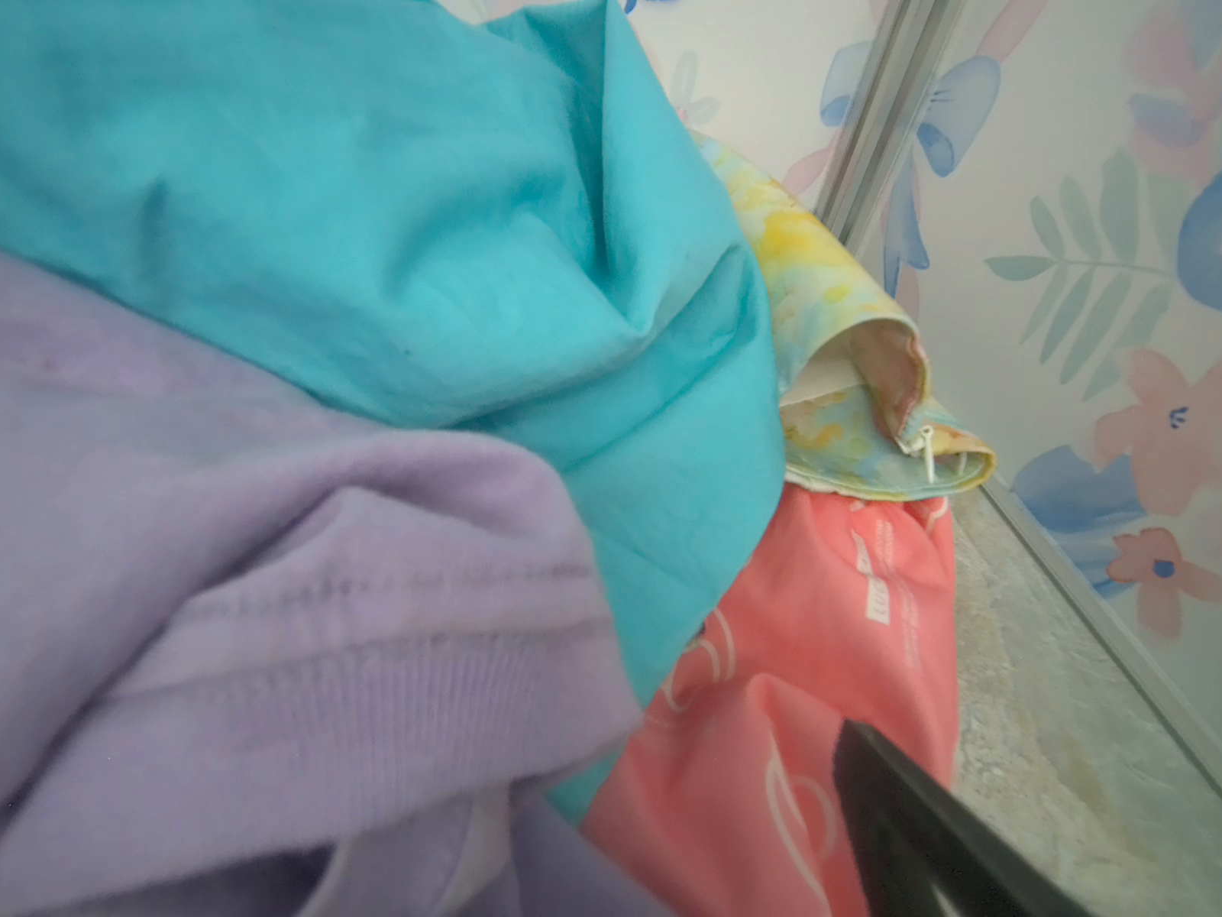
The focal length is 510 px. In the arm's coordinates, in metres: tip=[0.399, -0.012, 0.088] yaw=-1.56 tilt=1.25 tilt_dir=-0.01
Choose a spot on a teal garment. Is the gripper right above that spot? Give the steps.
Teal garment: pixel (421, 205)
Going straight down, the gripper lands at: (579, 802)
Gap right in the picture ≈ -0.033 m
Gap up in the picture ≈ 0.061 m
Picture right, in the arm's axes = (cos(yaw), sin(yaw)) = (cos(-1.56), sin(-1.56)) = (0.011, -1.000)
Picture up, in the arm's axes = (-sin(yaw), cos(yaw)) = (1.000, 0.011)
Move = gap right × picture right + gap up × picture up = -0.033 × (0.011, -1.000) + 0.061 × (1.000, 0.011) = (0.061, 0.034) m
Goal = tip + move = (0.399, -0.012) + (0.061, 0.034) = (0.460, 0.022) m
Length of the move = √(0.061² + 0.034²) = 0.070 m
Lined up (within 0.02 m)? 0.070 ≥ 0.02, so no
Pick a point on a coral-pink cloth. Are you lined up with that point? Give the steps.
Coral-pink cloth: pixel (824, 644)
Going straight down, the gripper lands at: (579, 802)
Gap right in the picture ≈ 0.063 m
Gap up in the picture ≈ 0.031 m
Picture right, in the arm's axes = (cos(yaw), sin(yaw)) = (cos(-1.56), sin(-1.56)) = (0.011, -1.000)
Picture up, in the arm's axes = (-sin(yaw), cos(yaw)) = (1.000, 0.011)
Move = gap right × picture right + gap up × picture up = 0.063 × (0.011, -1.000) + 0.031 × (1.000, 0.011) = (0.032, -0.063) m
Goal = tip + move = (0.399, -0.012) + (0.032, -0.063) = (0.431, -0.075) m
Length of the move = √(0.032² + (-0.063)²) = 0.071 m
Lined up (within 0.02 m)? 0.071 ≥ 0.02, so no
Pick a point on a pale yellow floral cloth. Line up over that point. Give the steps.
Pale yellow floral cloth: pixel (859, 409)
Going straight down, the gripper lands at: (579, 802)
Gap right in the picture ≈ 0.096 m
Gap up in the picture ≈ 0.108 m
Picture right, in the arm's axes = (cos(yaw), sin(yaw)) = (cos(-1.56), sin(-1.56)) = (0.011, -1.000)
Picture up, in the arm's axes = (-sin(yaw), cos(yaw)) = (1.000, 0.011)
Move = gap right × picture right + gap up × picture up = 0.096 × (0.011, -1.000) + 0.108 × (1.000, 0.011) = (0.109, -0.095) m
Goal = tip + move = (0.399, -0.012) + (0.109, -0.095) = (0.508, -0.107) m
Length of the move = √(0.109² + (-0.095)²) = 0.145 m
Lined up already (within 0.02 m)? 0.145 ≥ 0.02, so no
